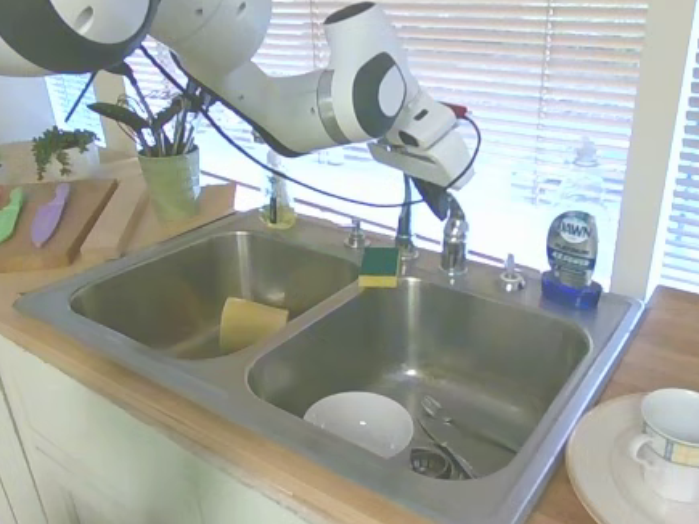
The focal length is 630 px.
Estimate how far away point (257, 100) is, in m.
0.72
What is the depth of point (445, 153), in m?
0.81
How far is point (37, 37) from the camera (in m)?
0.36
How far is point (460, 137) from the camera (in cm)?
81.3
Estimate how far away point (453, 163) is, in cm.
81.4
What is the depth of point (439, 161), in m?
0.81
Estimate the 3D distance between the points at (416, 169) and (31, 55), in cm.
57.5
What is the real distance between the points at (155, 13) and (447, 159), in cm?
46.8
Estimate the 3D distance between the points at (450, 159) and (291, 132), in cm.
20.5
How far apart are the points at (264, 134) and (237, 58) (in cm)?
19.9
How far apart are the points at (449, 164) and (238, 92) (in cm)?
27.9
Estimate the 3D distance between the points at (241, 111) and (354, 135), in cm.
13.0
